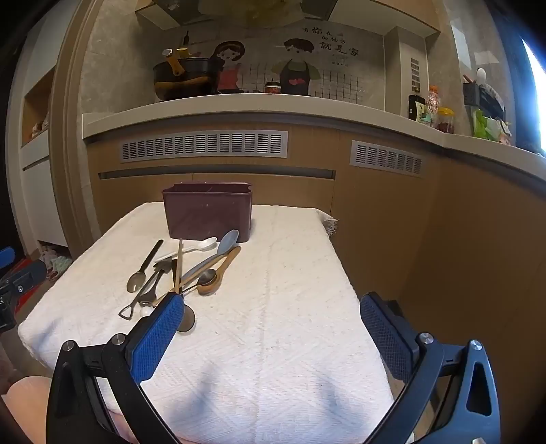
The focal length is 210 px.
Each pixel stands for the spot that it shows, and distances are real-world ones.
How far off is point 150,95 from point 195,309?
1284mm

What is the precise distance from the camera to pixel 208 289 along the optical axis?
28.9cm

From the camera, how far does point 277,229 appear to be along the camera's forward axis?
1.621 ft

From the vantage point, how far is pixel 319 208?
65.1 cm

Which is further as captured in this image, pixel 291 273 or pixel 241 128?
pixel 241 128

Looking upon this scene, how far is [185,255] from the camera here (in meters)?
0.374

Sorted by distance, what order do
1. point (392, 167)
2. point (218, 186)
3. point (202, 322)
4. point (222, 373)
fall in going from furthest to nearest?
1. point (392, 167)
2. point (218, 186)
3. point (202, 322)
4. point (222, 373)

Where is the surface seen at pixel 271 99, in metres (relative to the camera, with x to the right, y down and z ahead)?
(0.000, -0.361, 0.494)

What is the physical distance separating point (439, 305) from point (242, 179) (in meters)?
0.813

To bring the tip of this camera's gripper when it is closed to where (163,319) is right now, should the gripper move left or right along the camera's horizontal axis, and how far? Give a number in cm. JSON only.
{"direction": "left", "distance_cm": 5.2}

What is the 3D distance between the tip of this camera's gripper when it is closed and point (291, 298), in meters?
0.175

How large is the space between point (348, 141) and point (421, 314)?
0.704m

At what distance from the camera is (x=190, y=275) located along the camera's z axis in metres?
0.311

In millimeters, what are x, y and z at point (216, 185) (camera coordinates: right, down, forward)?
(-123, -104, 451)

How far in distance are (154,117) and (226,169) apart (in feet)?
0.982

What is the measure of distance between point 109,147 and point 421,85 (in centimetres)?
149.1

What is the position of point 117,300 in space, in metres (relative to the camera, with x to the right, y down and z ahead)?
(-0.235, 0.103, 0.245)

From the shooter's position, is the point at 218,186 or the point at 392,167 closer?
the point at 218,186

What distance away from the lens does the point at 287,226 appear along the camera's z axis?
51.0cm

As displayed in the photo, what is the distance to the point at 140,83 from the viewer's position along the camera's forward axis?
766 millimetres

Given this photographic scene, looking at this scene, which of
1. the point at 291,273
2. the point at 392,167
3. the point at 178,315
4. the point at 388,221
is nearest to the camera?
the point at 178,315

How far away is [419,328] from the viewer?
62.8cm

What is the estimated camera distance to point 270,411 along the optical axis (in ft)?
0.470

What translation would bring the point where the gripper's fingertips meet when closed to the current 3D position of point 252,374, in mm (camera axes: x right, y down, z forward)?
(-21, 110, 52)

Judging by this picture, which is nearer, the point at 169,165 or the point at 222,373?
the point at 222,373

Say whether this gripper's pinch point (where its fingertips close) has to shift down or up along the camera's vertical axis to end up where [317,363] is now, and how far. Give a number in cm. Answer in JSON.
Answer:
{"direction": "down", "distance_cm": 10.7}

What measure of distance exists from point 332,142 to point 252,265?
43.5 cm
